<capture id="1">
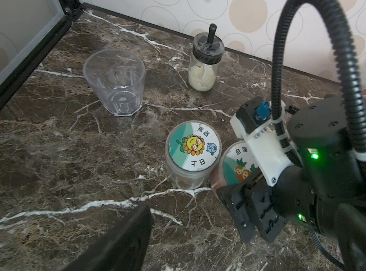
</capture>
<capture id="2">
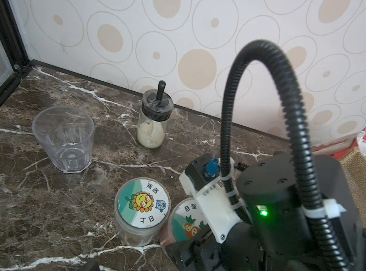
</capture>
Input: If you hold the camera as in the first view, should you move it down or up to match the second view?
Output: up
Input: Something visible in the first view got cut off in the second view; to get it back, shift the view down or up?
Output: down
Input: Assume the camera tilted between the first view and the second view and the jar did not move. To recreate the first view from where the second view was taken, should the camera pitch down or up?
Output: down
